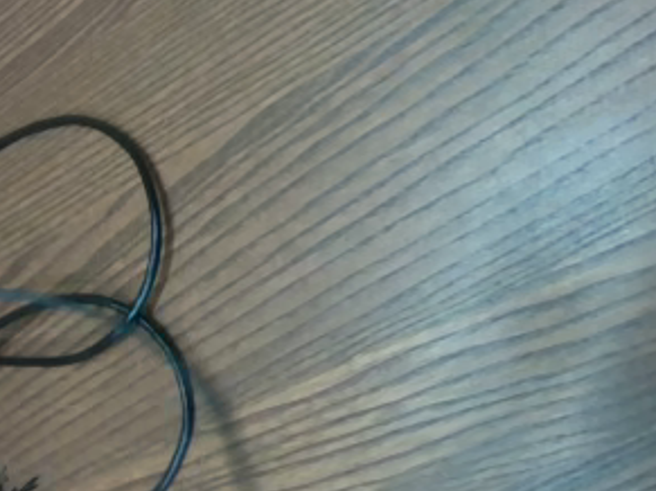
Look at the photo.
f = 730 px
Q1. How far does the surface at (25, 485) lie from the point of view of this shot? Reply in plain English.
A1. Close to 392mm.

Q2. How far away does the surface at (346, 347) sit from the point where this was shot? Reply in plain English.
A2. Close to 321mm.

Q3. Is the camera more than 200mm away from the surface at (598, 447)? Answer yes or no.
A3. Yes

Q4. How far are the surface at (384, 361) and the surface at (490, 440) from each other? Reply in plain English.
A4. About 55mm, straight-line.

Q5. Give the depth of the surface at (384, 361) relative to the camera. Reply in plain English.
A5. Depth: 314mm.

